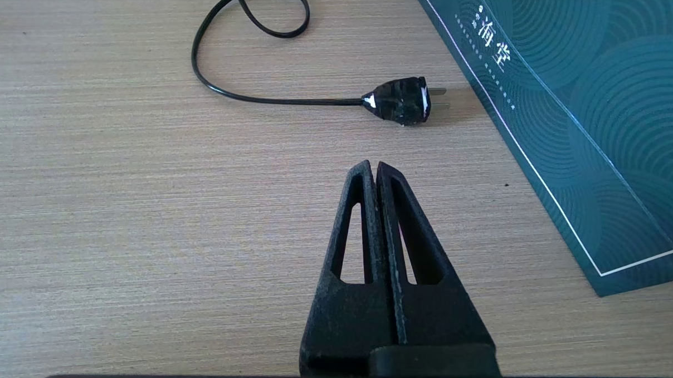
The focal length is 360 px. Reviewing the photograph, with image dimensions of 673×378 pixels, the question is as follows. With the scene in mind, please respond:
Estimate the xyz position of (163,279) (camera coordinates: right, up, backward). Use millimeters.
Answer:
(-95, -50, -199)

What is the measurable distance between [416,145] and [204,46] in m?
0.172

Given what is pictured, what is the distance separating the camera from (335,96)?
0.822 ft

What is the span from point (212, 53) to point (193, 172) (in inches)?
3.83

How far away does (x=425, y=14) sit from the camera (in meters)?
0.286

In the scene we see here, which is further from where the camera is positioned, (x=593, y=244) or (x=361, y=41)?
(x=361, y=41)

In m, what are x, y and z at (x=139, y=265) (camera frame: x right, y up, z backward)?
(-0.110, -0.043, -0.202)

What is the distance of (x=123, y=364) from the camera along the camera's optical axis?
7.11 inches

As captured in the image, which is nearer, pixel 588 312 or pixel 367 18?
pixel 588 312

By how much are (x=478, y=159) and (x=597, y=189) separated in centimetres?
7.0

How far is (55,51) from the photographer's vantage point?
26.1cm

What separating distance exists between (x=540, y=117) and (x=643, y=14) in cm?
7.5

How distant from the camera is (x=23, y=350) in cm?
18.4

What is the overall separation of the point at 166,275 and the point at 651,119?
0.245 meters

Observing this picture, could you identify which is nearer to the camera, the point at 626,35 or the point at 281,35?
the point at 626,35

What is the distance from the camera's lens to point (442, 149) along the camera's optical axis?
0.238 metres

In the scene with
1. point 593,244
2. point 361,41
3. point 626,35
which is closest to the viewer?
point 626,35

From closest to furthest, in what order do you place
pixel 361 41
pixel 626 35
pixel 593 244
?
pixel 626 35 < pixel 593 244 < pixel 361 41

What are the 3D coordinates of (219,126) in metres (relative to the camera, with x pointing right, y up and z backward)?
(-0.077, 0.041, -0.239)

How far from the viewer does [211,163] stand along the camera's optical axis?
0.228 meters

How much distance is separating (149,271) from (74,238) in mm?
50

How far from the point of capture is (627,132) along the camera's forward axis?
0.159 metres

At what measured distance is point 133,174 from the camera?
0.224 m
